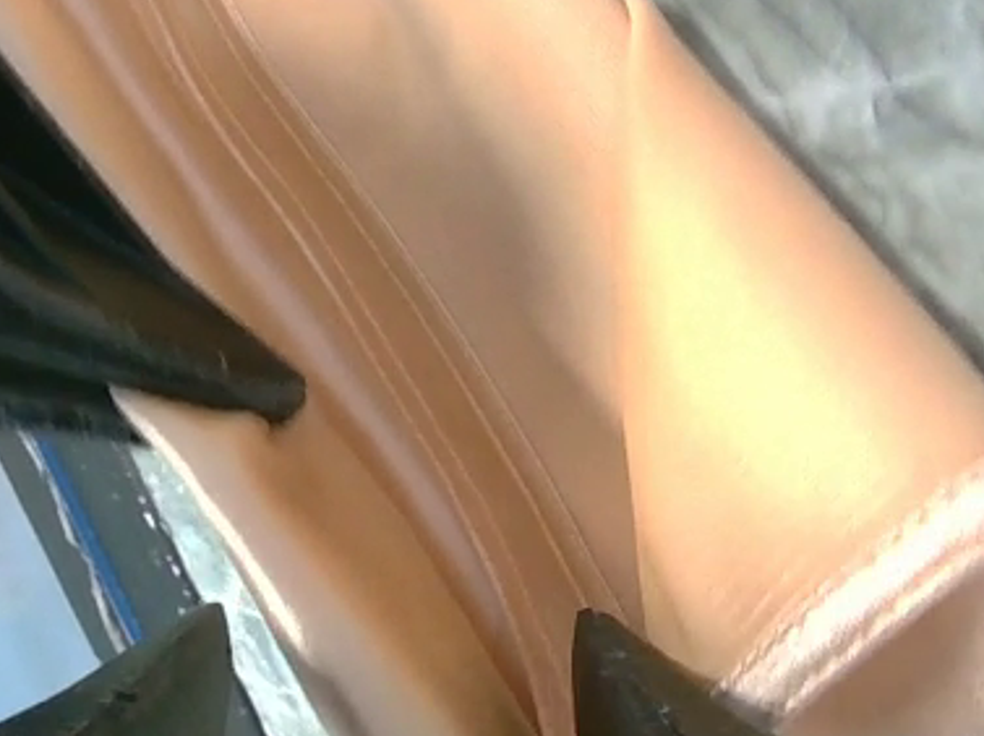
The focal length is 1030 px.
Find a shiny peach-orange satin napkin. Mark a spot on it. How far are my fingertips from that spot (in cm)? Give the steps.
Where the fingertips would meet: at (395, 636), depth ≈ 14.9 cm
Shiny peach-orange satin napkin: at (625, 382), depth ≈ 13.6 cm
Forward = object depth - fingertip depth = 13.6 - 14.9 = -1.3 cm
Right of the fingertips ≈ 3.1 cm
Down from the fingertips ≈ -3.5 cm
Straight-line distance = √(forward² + right² + down²) = √((-1.3)² + 3.1² + (-3.5)²) = 4.9 cm
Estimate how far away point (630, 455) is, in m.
0.138
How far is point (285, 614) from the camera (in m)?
0.135
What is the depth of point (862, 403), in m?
0.112
